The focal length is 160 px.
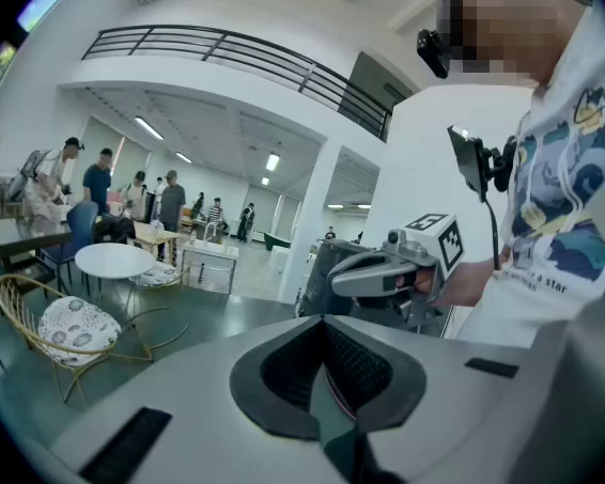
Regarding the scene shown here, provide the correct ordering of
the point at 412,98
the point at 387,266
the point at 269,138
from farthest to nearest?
the point at 269,138
the point at 412,98
the point at 387,266

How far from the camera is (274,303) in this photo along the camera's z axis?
2.170 meters

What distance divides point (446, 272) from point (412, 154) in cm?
237.8

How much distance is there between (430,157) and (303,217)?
1.804 meters

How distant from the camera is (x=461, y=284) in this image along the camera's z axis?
0.184 metres

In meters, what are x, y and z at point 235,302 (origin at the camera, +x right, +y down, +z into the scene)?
(-0.838, 0.757, 1.894)

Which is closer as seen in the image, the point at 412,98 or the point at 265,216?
the point at 412,98

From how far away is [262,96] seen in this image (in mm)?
1591

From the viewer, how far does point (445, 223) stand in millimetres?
153

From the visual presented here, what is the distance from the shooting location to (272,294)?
123.57 inches

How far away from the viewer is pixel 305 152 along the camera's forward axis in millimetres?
3180

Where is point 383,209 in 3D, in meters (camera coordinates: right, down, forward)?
(1.150, -0.461, 2.109)

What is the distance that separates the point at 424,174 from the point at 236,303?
2.790 metres

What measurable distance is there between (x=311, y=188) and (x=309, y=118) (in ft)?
3.174

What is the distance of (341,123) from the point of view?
1945 mm

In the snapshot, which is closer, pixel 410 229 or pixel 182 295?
pixel 410 229

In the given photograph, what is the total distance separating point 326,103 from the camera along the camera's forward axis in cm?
201.2

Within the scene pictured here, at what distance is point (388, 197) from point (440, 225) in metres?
2.258

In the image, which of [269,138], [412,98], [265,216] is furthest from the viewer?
[265,216]

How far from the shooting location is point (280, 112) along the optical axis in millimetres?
1706

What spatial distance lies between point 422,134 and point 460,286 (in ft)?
8.075

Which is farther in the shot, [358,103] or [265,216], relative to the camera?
[265,216]

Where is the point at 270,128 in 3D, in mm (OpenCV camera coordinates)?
(-600, -2025, 2527)
